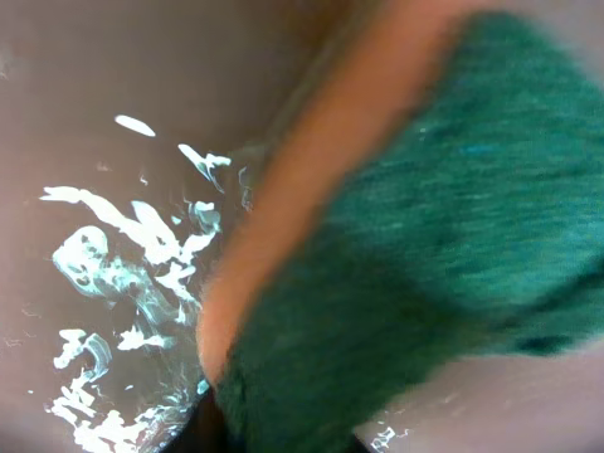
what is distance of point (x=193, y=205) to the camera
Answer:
~7.7 cm
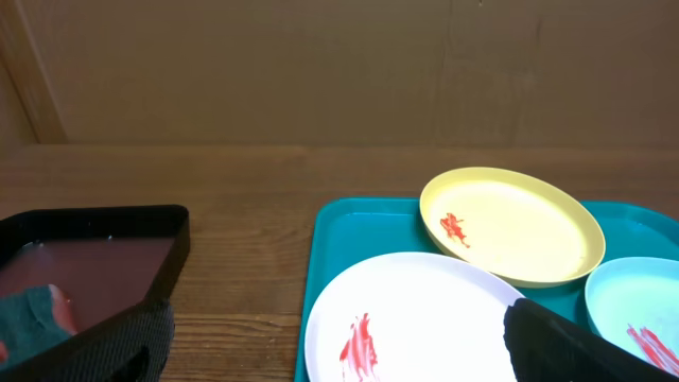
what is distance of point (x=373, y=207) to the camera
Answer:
~42.1 cm
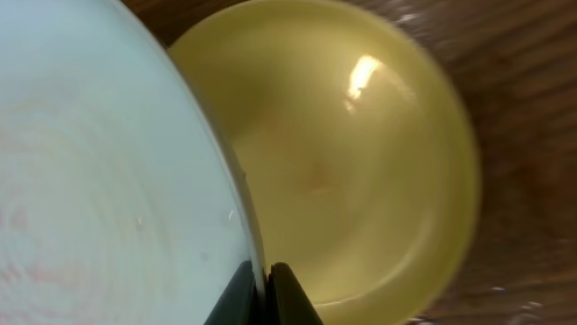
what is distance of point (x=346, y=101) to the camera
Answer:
~19.4 cm
